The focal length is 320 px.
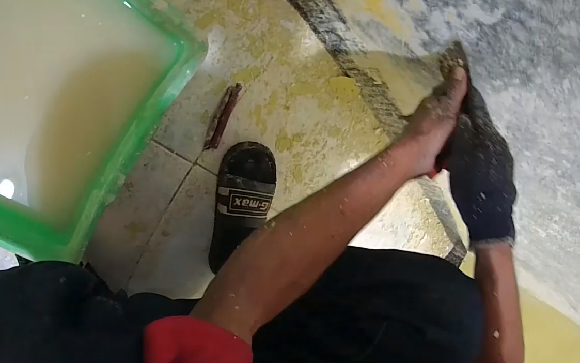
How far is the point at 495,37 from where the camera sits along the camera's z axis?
0.252 m

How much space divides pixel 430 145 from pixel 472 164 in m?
0.051

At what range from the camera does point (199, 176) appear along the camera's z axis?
1.639 feet

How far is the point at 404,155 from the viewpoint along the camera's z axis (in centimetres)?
29.7

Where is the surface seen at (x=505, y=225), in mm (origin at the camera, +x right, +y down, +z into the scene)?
(199, 35, 242)

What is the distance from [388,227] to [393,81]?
1.700ft

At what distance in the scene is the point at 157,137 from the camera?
43.5 centimetres

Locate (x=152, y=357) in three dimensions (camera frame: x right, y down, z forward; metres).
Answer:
(-0.084, 0.099, 0.153)

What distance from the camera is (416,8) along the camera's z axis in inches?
12.01

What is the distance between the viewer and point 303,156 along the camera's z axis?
2.004ft

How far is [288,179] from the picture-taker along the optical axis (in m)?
0.608

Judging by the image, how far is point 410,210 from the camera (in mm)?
951

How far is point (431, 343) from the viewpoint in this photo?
22.3 centimetres

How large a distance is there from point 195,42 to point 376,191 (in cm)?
23.8

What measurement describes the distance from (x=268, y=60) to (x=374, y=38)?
169 millimetres

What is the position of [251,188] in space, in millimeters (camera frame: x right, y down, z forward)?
(-61, 10, 499)

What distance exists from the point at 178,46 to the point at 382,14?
252mm
